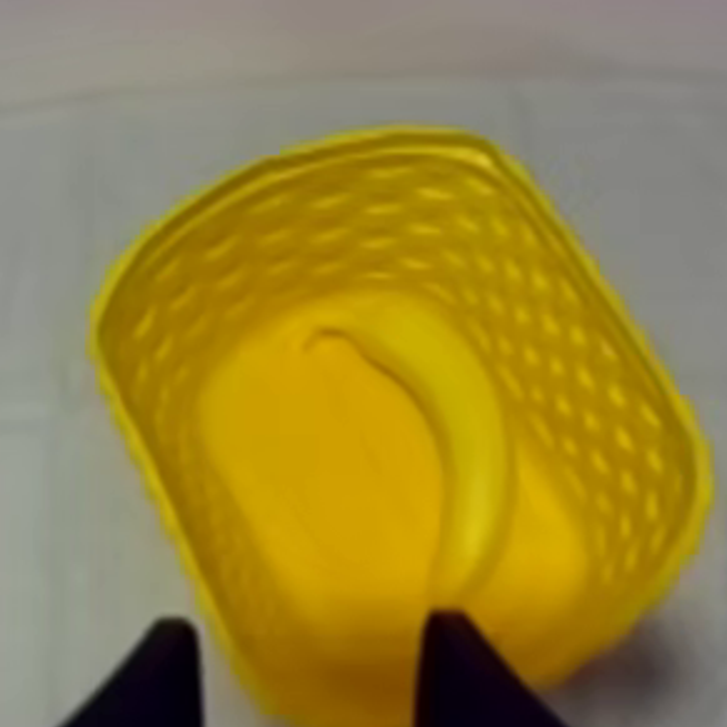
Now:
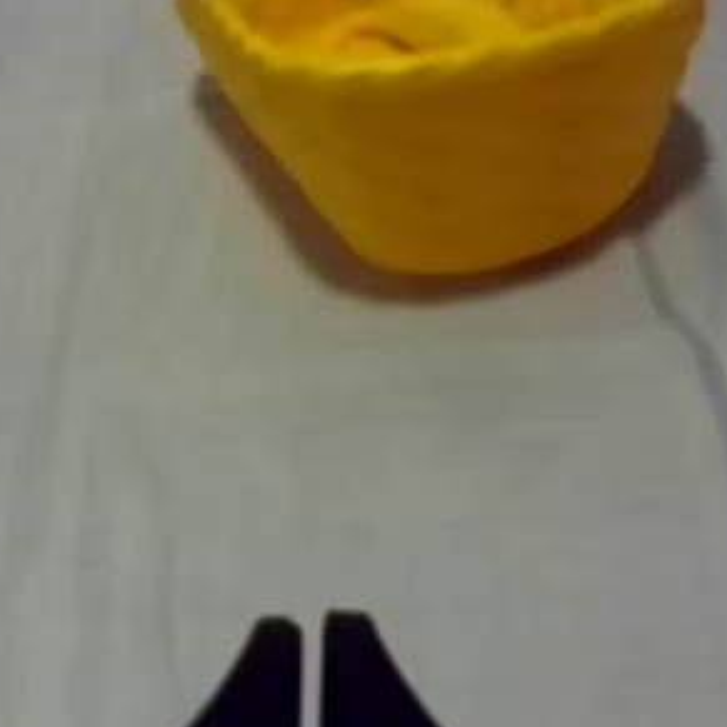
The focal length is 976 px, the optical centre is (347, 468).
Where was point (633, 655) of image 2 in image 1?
out of view
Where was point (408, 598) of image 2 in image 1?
out of view
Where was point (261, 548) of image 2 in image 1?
out of view
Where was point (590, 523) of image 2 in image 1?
out of view
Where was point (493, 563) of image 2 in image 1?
out of view
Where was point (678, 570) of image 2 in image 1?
out of view
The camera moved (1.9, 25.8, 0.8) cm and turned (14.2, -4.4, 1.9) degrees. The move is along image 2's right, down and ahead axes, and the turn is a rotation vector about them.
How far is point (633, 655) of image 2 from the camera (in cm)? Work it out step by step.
Match in image 1: out of view, so can't triangulate
Estimated depth ≈ 25.9 cm
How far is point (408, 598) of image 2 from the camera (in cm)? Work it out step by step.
Match in image 1: out of view, so can't triangulate
Estimated depth ≈ 27.9 cm
